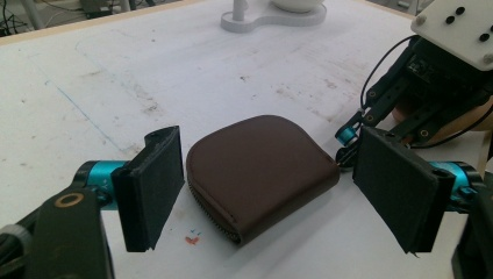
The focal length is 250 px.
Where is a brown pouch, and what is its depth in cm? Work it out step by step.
Position in the image: (261, 170)
Edge pixels: (229, 125), (287, 214)
Size in the image = √((287 − 229)² + (214 − 125)²) = 106 px
Actual size ≈ 8.6 cm
Distance = focal length × actual size ÷ size in the image = 250 × 8.6 ÷ 106 = 20.3 cm
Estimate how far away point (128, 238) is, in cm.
7.4
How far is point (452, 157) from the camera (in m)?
0.262
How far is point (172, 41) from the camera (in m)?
0.374
